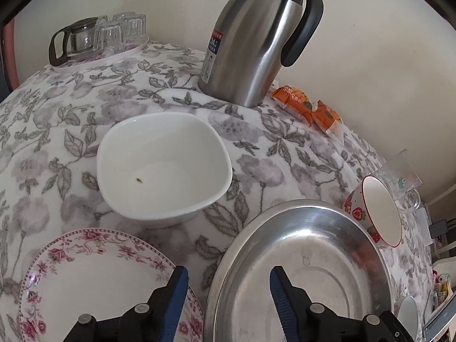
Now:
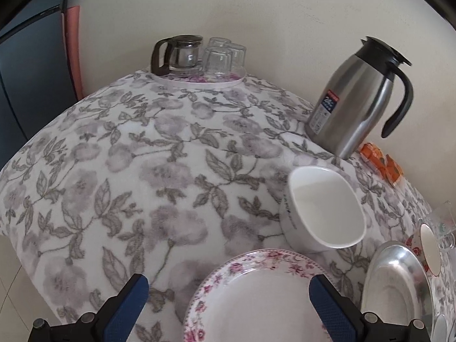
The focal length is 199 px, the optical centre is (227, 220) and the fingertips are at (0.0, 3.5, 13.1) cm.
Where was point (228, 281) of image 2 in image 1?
[56, 269]
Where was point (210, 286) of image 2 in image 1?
[36, 275]
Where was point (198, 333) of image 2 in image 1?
[38, 325]
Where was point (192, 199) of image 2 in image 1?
[42, 185]
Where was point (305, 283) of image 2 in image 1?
[147, 269]
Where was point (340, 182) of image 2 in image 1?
[199, 126]
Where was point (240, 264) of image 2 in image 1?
[60, 250]
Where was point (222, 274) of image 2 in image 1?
[44, 262]
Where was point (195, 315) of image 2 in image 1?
[29, 305]
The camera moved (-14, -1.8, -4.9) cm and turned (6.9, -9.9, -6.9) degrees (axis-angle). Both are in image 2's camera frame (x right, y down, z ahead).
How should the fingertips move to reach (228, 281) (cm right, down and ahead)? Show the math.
Match in image 1: (56, 269)
Lens distortion: too large to triangulate
Depth ≈ 19.7 cm
Right of the camera ≈ 0.1 cm
Down from the camera ≈ 6.2 cm
From the fingertips = (right, down, depth) − fingertips = (0.1, 6.2, 19.7) − (0.0, 3.5, 13.1) = (0.1, 2.7, 6.6) cm
Between the fingers? no
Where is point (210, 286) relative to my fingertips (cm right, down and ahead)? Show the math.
Match in image 1: (36, 275)
Lens distortion: too large to triangulate
Depth ≈ 18.2 cm
Right of the camera ≈ -1.7 cm
Down from the camera ≈ 6.3 cm
From the fingertips = (right, down, depth) − fingertips = (-1.7, 6.3, 18.2) − (0.0, 3.5, 13.1) = (-1.7, 2.8, 5.1) cm
Between the fingers? no
